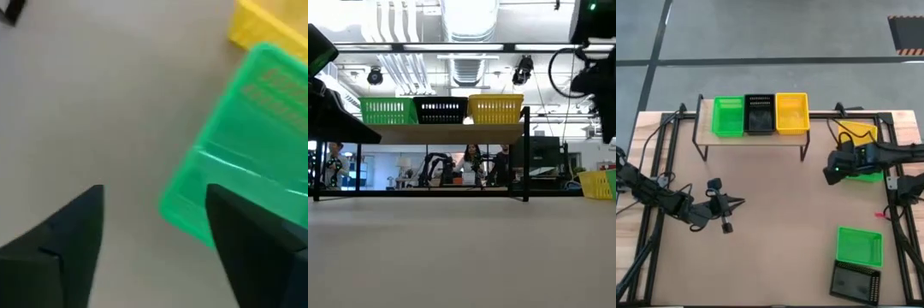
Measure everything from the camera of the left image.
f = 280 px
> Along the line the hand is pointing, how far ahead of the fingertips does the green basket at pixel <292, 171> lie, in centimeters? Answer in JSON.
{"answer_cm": 10.3}
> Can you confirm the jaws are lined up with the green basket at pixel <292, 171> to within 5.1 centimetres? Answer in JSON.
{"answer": false}
